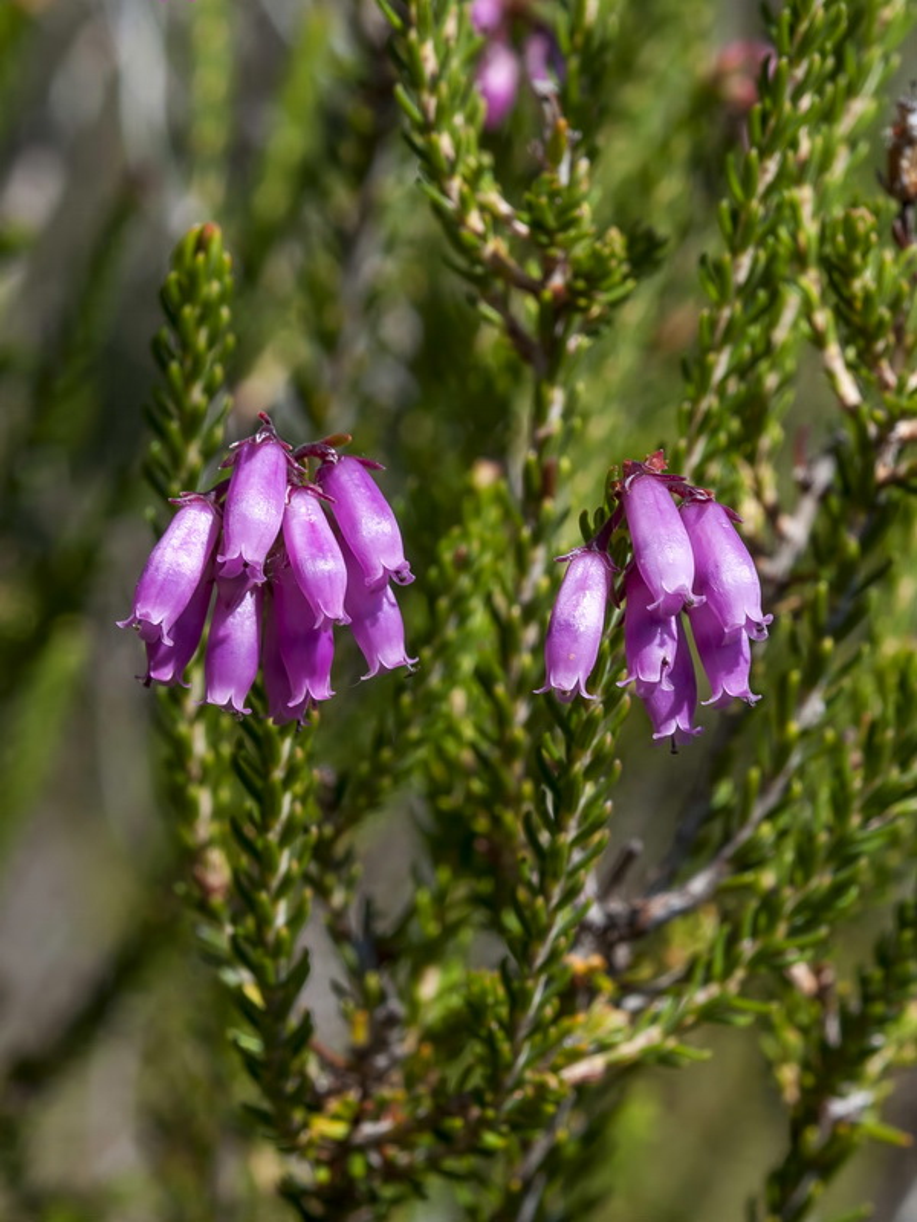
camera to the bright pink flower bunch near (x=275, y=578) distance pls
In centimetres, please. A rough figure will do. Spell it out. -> eleven centimetres
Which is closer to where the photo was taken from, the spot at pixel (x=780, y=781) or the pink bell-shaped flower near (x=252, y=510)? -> the pink bell-shaped flower near (x=252, y=510)
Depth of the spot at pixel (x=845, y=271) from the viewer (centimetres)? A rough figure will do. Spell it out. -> thirteen centimetres
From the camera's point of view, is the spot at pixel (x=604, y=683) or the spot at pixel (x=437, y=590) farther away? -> the spot at pixel (x=437, y=590)
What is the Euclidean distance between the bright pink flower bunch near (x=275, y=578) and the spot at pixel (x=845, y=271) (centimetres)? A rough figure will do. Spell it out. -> four centimetres
